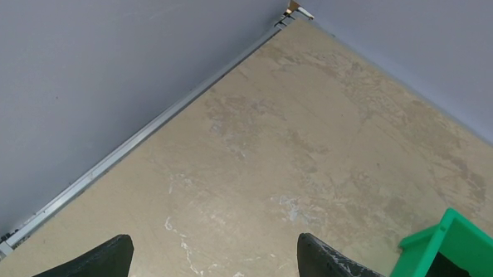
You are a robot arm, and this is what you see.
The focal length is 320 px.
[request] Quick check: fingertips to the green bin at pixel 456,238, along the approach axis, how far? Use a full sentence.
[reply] In the gripper's forward direction, the gap from the tips to the green bin at pixel 456,238 measures 0.140m.
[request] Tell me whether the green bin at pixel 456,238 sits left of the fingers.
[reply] no
